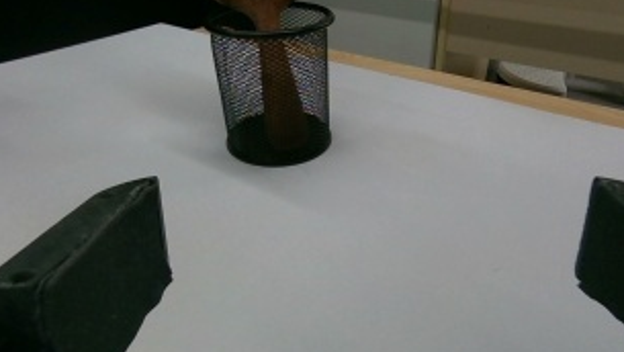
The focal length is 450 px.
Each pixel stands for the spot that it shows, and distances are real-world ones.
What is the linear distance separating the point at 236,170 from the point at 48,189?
12.6 centimetres

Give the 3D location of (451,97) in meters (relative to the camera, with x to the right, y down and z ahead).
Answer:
(0.135, -0.076, 0.424)

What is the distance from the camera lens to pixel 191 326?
208mm

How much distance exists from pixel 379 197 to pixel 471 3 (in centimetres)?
132.5

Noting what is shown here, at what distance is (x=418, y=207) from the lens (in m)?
0.28

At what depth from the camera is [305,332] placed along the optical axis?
20.3cm

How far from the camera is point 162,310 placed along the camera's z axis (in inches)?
8.53

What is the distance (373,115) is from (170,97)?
0.20 metres

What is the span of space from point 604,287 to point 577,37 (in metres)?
1.44

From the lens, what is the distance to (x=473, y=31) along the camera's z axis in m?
1.43

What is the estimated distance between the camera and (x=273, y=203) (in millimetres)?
287

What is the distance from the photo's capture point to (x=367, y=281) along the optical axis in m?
0.23

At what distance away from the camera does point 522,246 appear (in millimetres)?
245

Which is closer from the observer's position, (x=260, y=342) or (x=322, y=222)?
(x=260, y=342)

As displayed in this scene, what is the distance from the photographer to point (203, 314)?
0.701 feet

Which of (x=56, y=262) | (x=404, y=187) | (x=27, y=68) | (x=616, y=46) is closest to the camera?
(x=56, y=262)

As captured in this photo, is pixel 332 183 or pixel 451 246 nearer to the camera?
pixel 451 246

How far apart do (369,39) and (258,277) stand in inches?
60.65

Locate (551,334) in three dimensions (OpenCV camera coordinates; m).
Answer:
(0.108, 0.071, 0.196)

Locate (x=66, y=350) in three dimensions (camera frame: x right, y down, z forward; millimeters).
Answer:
(-34, 24, 63)

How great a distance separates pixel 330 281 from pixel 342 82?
279mm

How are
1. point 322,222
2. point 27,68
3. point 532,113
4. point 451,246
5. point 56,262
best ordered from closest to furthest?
1. point 56,262
2. point 451,246
3. point 322,222
4. point 532,113
5. point 27,68

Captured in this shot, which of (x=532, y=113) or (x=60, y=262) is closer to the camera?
(x=60, y=262)
